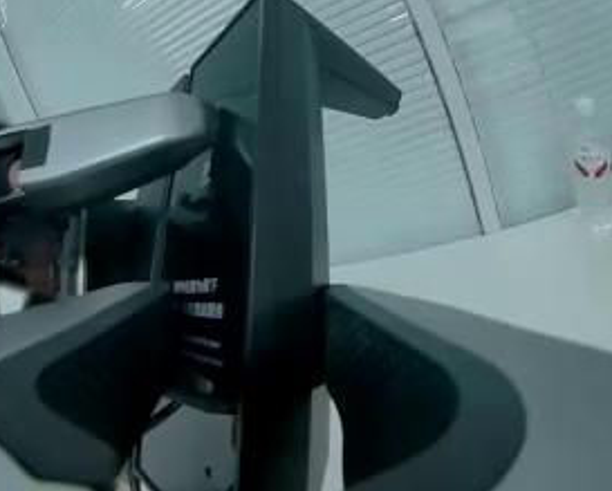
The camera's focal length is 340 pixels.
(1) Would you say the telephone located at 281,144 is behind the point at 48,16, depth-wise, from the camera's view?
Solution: No
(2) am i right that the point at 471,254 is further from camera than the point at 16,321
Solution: Yes
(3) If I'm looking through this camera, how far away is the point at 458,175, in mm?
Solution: Approx. 643 millimeters
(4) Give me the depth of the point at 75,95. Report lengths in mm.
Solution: Approx. 705 millimeters
